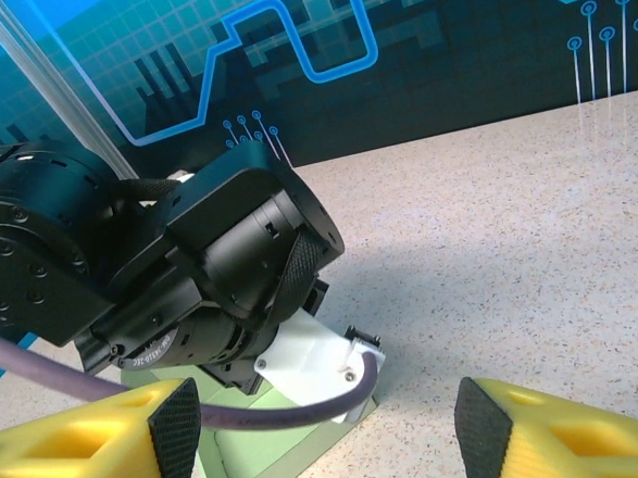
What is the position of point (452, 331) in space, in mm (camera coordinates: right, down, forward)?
(127, 88, 403)

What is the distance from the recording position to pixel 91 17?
0.783 meters

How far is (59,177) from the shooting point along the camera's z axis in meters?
0.178

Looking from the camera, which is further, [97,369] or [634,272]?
[634,272]

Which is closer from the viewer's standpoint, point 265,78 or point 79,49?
point 265,78

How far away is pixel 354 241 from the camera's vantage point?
58.0 cm

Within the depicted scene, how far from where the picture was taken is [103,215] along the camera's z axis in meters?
0.190

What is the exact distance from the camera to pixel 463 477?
0.993ft

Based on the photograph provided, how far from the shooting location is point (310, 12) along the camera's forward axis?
25.72 inches

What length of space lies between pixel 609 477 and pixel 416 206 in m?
0.541

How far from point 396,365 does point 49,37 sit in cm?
91.6

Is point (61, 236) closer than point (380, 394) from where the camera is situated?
Yes

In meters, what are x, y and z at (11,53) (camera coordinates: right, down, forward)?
(-0.605, -0.365, 0.834)

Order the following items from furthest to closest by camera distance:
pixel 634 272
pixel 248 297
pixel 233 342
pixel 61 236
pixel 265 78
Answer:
pixel 265 78
pixel 634 272
pixel 233 342
pixel 248 297
pixel 61 236

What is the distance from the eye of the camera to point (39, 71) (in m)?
0.864

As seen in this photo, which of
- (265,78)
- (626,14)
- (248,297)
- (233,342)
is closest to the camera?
(248,297)

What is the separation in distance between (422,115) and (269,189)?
0.584 meters

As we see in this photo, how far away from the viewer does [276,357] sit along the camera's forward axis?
0.273m

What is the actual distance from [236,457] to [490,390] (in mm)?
375

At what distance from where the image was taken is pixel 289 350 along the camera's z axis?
27.2 cm

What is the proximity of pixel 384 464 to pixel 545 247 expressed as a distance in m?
0.268

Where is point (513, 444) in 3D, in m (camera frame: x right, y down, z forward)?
(0.031, 0.033, 0.067)

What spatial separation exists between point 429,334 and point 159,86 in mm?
716
